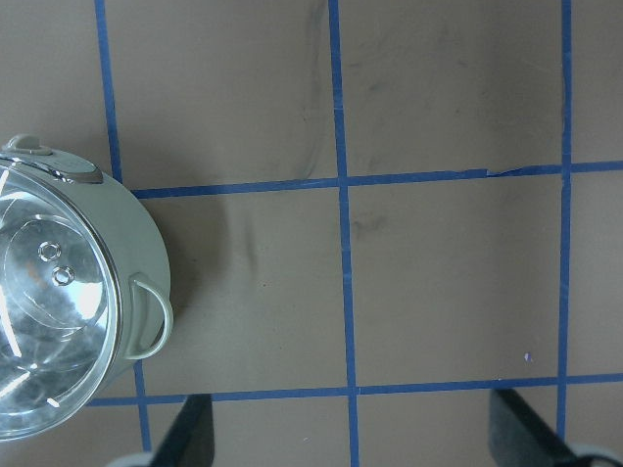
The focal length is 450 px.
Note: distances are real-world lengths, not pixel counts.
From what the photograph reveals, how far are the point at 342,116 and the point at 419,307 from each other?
0.225 meters

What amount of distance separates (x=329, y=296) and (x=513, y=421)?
0.378m

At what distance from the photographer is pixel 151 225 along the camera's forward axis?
17.95 inches

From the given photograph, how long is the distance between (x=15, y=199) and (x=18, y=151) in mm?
50

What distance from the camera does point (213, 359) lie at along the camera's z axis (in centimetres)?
51.9

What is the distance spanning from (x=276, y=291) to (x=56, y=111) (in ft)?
1.004

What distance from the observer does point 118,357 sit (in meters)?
0.379

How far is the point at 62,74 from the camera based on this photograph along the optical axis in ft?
1.576

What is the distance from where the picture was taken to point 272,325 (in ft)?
1.674

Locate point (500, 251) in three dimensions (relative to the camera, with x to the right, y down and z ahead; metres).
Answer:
(0.204, 0.019, 0.488)

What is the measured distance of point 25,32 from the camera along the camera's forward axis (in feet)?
1.561

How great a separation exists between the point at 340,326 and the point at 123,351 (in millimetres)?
227

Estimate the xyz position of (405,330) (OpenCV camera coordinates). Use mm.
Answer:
(104, 108, 505)

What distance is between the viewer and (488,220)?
1.588ft

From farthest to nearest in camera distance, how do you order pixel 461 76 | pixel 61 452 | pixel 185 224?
pixel 61 452 → pixel 185 224 → pixel 461 76

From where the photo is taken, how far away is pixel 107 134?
0.487 metres

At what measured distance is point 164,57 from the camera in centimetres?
47.4

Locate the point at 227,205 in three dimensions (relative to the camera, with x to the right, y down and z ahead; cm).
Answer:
(-9.1, -3.1, 49.3)

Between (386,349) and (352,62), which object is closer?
(352,62)

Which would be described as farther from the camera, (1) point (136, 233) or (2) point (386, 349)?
(2) point (386, 349)

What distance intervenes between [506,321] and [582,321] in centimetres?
8.3

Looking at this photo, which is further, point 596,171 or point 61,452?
point 61,452

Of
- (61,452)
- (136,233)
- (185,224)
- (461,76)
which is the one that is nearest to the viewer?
(136,233)
